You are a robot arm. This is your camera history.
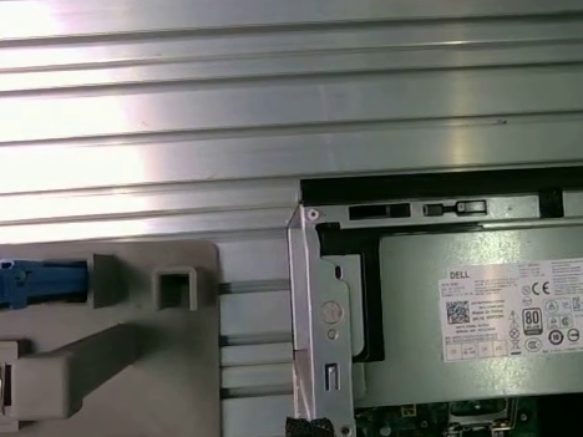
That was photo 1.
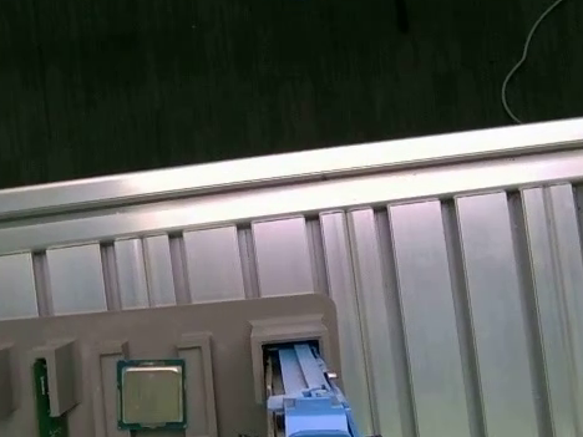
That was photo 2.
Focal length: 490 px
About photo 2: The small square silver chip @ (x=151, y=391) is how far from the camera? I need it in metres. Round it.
0.25 m
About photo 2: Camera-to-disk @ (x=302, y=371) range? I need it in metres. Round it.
0.19 m
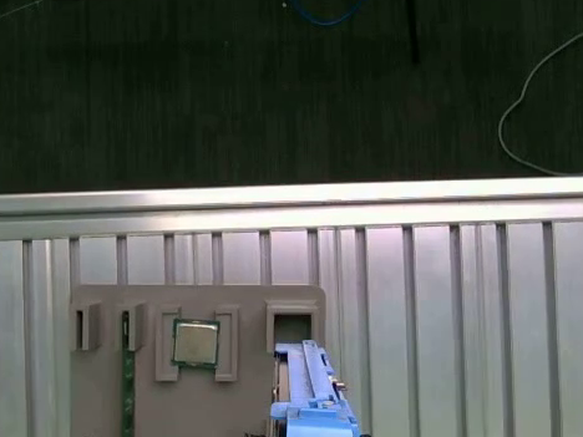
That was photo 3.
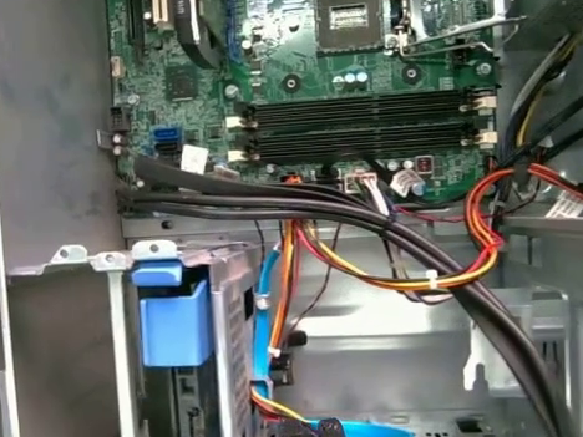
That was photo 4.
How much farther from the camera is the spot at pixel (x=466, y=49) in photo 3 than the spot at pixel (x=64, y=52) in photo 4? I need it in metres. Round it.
1.01 m
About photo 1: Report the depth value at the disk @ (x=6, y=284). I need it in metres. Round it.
0.22 m
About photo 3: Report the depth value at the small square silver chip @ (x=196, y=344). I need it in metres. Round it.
0.38 m
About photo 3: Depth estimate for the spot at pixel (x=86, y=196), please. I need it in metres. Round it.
0.41 m
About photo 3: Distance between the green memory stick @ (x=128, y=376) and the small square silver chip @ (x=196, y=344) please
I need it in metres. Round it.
0.06 m
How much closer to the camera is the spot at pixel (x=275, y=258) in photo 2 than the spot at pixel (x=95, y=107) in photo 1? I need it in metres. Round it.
0.10 m
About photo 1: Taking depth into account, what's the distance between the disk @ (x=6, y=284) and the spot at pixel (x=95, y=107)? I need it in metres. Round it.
0.20 m
